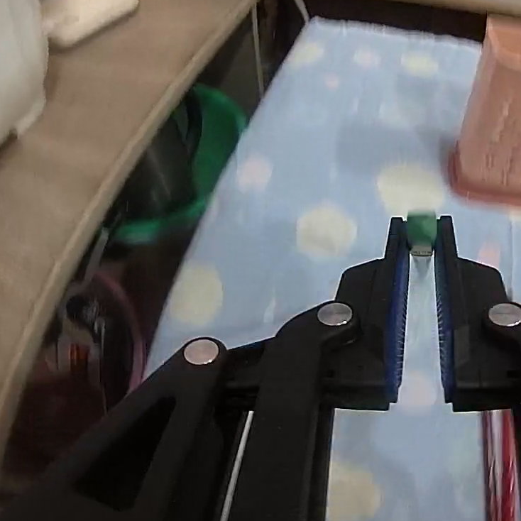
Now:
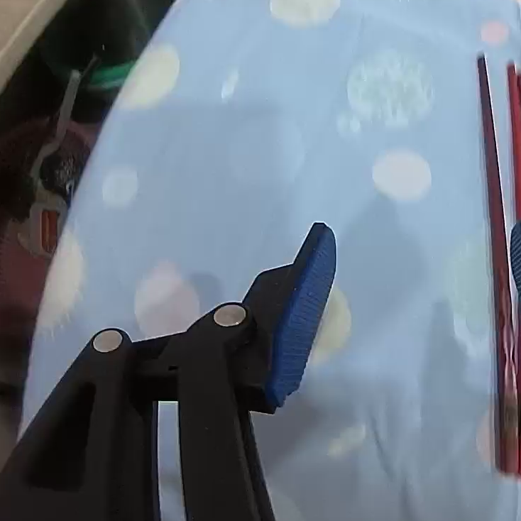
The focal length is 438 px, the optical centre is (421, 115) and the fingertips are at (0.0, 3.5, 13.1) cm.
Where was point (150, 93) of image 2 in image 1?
[200, 313]
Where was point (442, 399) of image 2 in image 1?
out of view
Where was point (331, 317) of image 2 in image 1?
[366, 495]
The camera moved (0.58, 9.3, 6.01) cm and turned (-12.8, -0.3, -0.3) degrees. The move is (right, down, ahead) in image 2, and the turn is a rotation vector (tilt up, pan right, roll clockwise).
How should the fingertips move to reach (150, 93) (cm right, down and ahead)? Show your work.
Same point in image 1: (200, 313)
Lens distortion: too large to triangulate
Estimated depth ≈ 22.8 cm
Right of the camera ≈ -16.3 cm
Down from the camera ≈ -1.3 cm
From the fingertips = (right, down, depth) - fingertips = (-16.3, -1.3, 22.8) - (0.0, 3.5, 13.1) = (-16.3, -4.8, 9.7) cm
Is that point where the fingertips would close? no
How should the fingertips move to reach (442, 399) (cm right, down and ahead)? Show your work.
Same point in image 1: out of view, so can't triangulate
Estimated depth ≈ 15.9 cm
Right of the camera ≈ 0.9 cm
Down from the camera ≈ 12.2 cm
From the fingertips = (right, down, depth) - fingertips = (0.9, 12.2, 15.9) - (0.0, 3.5, 13.1) = (0.9, 8.7, 2.8) cm
Is that point where the fingertips would close? no
